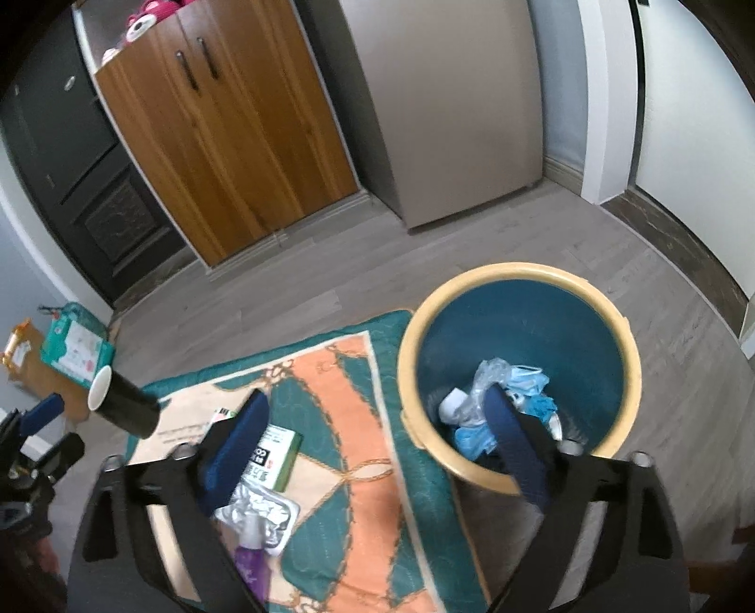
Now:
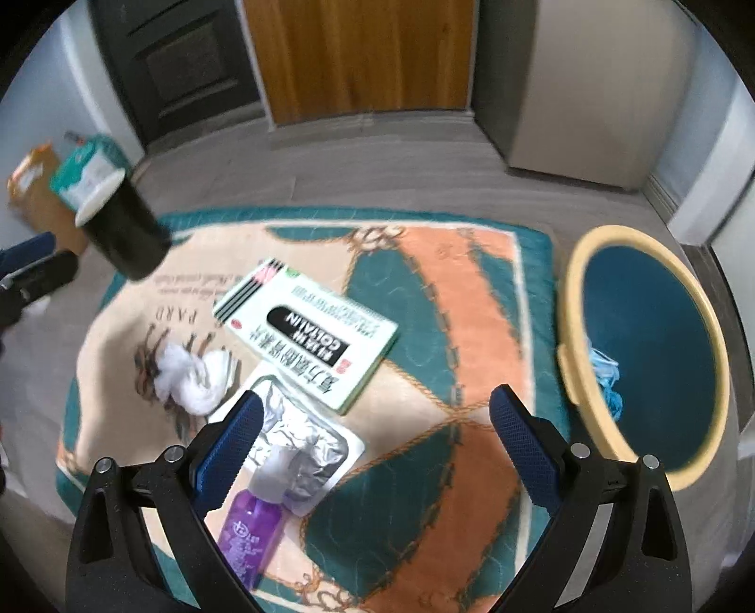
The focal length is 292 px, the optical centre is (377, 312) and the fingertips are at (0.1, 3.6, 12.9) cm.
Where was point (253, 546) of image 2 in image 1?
[249, 576]
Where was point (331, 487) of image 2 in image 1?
[288, 535]
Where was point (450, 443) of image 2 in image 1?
[347, 494]
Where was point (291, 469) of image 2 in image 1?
[262, 528]
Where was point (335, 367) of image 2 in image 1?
[266, 465]
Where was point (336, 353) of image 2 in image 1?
[264, 458]
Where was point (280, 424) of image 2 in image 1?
[249, 505]
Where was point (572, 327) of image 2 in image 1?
[403, 397]
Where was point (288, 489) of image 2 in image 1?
[263, 540]
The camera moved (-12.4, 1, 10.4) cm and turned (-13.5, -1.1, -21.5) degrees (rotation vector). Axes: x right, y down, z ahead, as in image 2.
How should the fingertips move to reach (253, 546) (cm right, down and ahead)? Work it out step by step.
In image 1: (249, 576)
Lens distortion: too large to triangulate
Depth ≈ 11.8 cm
Right of the camera ≈ -7.4 cm
Down from the camera ≈ 13.8 cm
From the fingertips = (right, down, depth) - fingertips = (-7.4, 13.8, 11.8) - (0.1, 3.6, 12.9) = (-7.5, 10.2, -1.1) cm
Between the fingers? no
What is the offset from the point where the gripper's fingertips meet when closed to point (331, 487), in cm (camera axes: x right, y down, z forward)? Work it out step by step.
In image 1: (288, 535)
Lens distortion: too large to triangulate
Depth ≈ 15.9 cm
Right of the camera ≈ -3.0 cm
Down from the camera ≈ 11.1 cm
From the fingertips = (right, down, depth) - fingertips = (-3.0, 11.1, 15.9) - (0.1, 3.6, 12.9) = (-3.1, 7.5, 3.0) cm
Between the fingers? no
